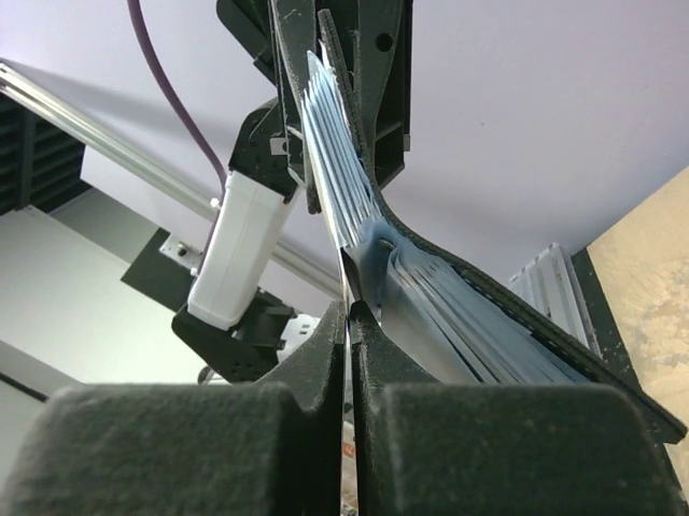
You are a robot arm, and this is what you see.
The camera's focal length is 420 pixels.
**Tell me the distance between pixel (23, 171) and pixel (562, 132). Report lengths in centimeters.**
approximately 311.1 cm

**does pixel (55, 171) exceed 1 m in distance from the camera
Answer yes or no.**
yes

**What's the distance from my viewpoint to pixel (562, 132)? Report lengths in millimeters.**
approximately 566 mm

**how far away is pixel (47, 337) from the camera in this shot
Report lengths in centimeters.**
approximately 245.8 cm

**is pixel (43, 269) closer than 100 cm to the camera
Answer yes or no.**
no

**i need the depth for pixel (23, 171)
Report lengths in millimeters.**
approximately 2592 mm

